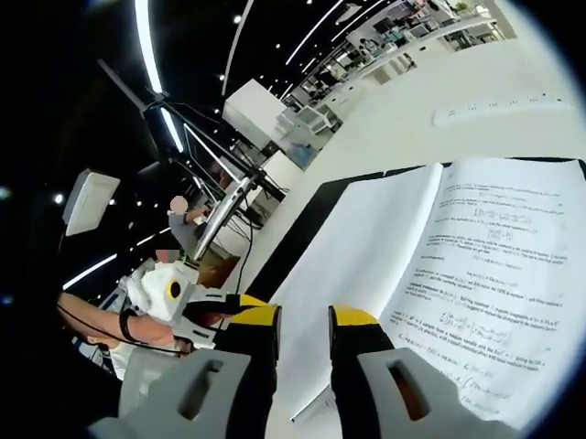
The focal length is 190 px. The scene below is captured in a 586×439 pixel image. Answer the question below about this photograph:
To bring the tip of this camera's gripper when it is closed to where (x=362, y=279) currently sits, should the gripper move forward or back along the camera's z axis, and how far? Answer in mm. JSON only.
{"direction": "forward", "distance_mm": 49}

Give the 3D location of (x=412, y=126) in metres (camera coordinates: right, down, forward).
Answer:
(0.209, -0.181, 0.284)

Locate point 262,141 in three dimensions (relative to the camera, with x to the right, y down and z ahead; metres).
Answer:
(-0.911, -1.947, 4.220)

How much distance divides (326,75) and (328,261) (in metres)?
5.168

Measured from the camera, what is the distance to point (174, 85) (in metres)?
2.099

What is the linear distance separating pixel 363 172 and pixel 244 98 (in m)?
4.683

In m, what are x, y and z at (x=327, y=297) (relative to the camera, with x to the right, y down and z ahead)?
(0.028, 0.080, 0.196)

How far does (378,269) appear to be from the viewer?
16.5cm

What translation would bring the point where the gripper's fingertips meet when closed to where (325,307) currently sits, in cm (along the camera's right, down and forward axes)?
(2.2, 2.6, 6.2)

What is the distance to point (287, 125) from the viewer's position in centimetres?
355.5

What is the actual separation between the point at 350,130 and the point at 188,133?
0.500 metres

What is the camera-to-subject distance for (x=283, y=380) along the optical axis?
152mm

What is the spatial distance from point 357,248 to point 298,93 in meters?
5.510

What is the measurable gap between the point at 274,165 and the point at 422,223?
191.2 centimetres

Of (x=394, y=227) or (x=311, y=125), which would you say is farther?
(x=311, y=125)

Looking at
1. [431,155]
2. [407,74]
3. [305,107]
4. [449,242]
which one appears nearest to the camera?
[449,242]

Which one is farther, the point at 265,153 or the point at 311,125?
the point at 265,153

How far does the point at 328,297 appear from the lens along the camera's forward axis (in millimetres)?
195

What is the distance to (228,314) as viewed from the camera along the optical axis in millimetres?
255

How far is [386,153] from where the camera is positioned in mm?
300

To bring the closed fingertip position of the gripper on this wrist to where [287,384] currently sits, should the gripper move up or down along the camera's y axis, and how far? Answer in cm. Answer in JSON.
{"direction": "down", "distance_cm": 10.0}

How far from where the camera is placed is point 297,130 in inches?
136.35

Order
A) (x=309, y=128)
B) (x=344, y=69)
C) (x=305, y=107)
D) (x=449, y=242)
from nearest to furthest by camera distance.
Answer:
(x=449, y=242)
(x=305, y=107)
(x=309, y=128)
(x=344, y=69)

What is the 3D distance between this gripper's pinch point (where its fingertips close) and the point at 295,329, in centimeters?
9.3

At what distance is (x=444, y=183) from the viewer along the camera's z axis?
0.503 feet

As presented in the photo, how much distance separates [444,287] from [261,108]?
4.752 meters

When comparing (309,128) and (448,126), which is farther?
(309,128)
